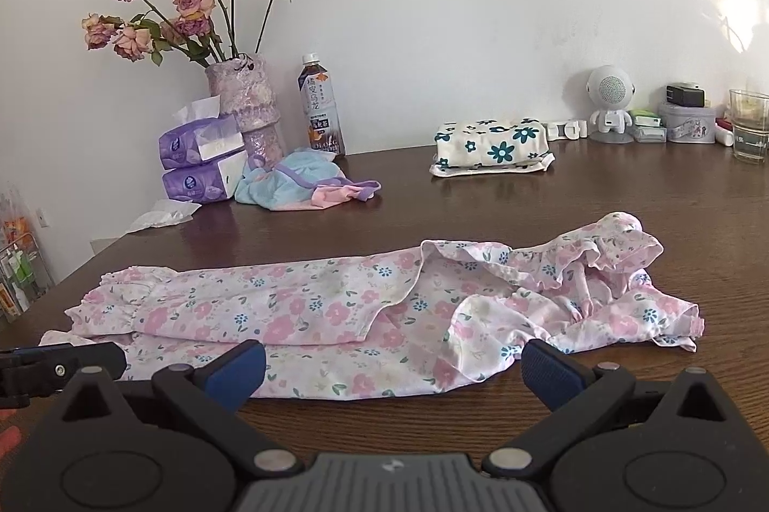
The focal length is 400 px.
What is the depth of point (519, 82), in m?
0.673
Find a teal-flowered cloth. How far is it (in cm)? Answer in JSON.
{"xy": [474, 146], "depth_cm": 52.7}
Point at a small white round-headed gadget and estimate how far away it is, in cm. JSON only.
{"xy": [609, 85], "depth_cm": 57.3}
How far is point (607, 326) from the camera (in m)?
0.206
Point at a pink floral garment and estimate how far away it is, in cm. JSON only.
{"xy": [432, 295], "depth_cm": 29.2}
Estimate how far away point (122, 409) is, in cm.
6.0
